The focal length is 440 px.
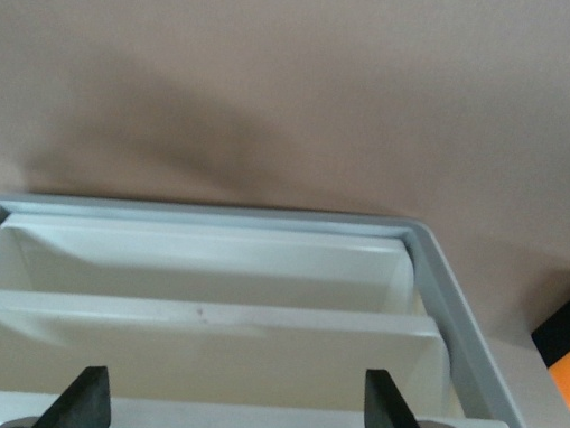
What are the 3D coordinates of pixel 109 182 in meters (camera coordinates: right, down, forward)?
(-0.113, -0.020, 0.275)

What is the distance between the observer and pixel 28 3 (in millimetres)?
214

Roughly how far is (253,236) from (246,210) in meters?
0.02

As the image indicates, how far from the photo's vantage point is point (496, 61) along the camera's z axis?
230mm

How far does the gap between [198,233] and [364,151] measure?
0.11 meters

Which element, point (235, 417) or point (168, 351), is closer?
point (235, 417)

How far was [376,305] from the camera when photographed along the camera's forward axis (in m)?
0.30

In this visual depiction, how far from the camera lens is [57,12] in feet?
0.71

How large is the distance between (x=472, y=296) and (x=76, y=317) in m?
0.27

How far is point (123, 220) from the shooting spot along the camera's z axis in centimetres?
27.1

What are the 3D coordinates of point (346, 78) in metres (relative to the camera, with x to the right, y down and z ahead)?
(0.033, -0.072, 0.236)

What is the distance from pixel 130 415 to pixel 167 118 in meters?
0.16

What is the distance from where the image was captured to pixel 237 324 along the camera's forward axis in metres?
0.21

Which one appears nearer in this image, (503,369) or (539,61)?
(539,61)

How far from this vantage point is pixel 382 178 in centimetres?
27.2

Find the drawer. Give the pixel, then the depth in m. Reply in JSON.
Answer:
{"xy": [205, 325], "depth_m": 0.211}

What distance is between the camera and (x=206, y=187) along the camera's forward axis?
27.7 centimetres

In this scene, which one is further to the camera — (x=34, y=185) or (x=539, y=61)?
(x=34, y=185)
